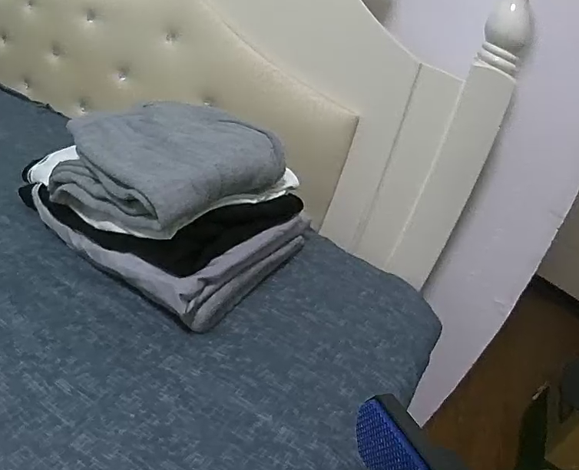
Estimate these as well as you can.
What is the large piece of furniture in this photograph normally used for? Sleeping or resting.
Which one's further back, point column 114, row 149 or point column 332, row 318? Point column 332, row 318
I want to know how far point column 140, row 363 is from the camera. Around 19.5 inches
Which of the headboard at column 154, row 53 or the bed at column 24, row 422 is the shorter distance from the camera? The bed
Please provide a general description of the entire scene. A stack of folded garments in grey, white and black rests on a bed covered with a dark blue-grey sheet. Behind it stands a cream headboard with tufted padding and a turned post, beside a pale wall. A blue and black gripper tip is visible at the lower edge, and a brown floor can be seen at the right.
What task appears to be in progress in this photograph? The robot or hand-held gripper appears to be handling or tidying folded clothes.
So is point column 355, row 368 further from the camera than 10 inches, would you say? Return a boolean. True
